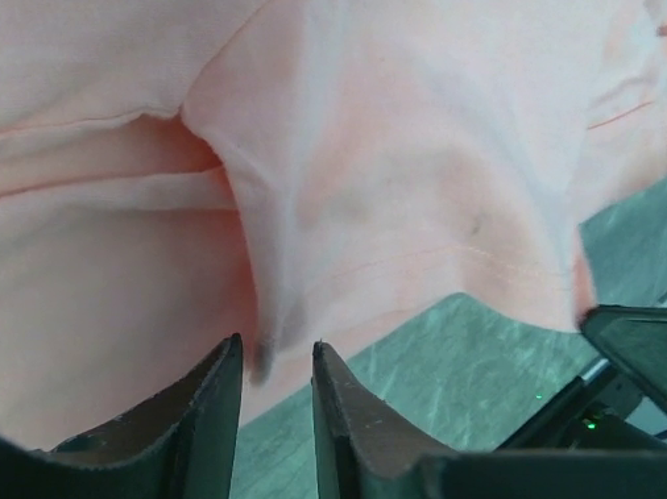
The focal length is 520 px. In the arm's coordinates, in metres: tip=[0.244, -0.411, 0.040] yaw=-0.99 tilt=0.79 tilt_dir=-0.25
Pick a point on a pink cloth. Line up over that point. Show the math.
Pink cloth: pixel (139, 165)
Spot straight below the gripper: (247, 330)
Error right in the picture: about -0.027 m
Error up in the picture: about 0.052 m
Picture right, in the arm's axes = (cos(yaw), sin(yaw)) = (cos(-0.99), sin(-0.99)) = (0.549, -0.836)
Picture up, in the arm's axes = (-sin(yaw), cos(yaw)) = (0.836, 0.549)
Move = error right * picture right + error up * picture up = -0.027 * (0.549, -0.836) + 0.052 * (0.836, 0.549) = (0.029, 0.051) m
New position = tip + move = (0.244, -0.411) + (0.029, 0.051) = (0.273, -0.360) m
Distance to move = sqrt(0.029^2 + 0.051^2) = 0.059 m
Lined up to begin with (within 0.02 m)? 0.059 >= 0.02, so no
